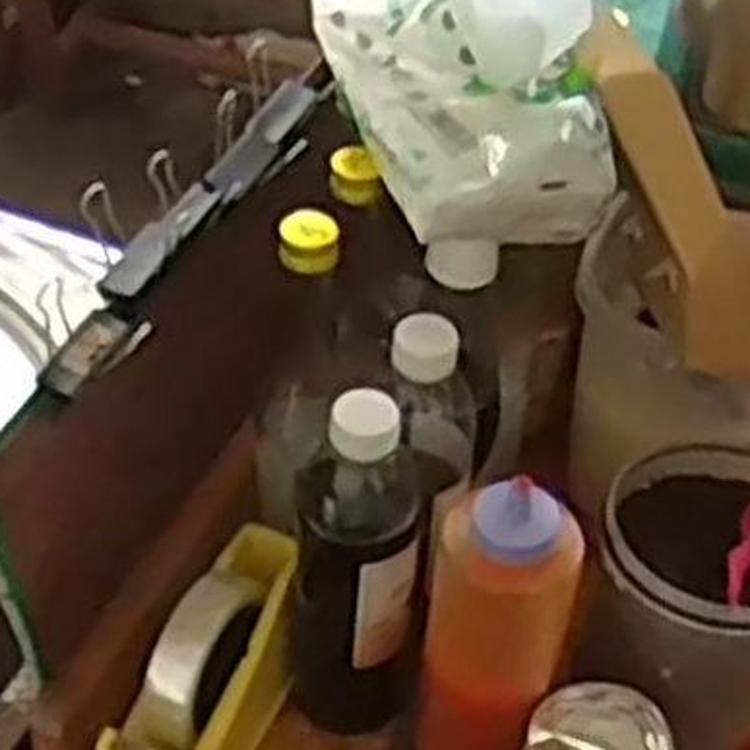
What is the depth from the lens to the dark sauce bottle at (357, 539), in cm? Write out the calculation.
Edges: (368, 386), (348, 735)
Actual size across the line of sight ≈ 18.3 cm
Size in pixels = √((368 - 348)² + (735 - 386)²) = 350 px
Focal length ≈ 1460 px
Depth = focal length × actual size / size in pixels = 1460 × 18.3 / 350 = 76.3 cm
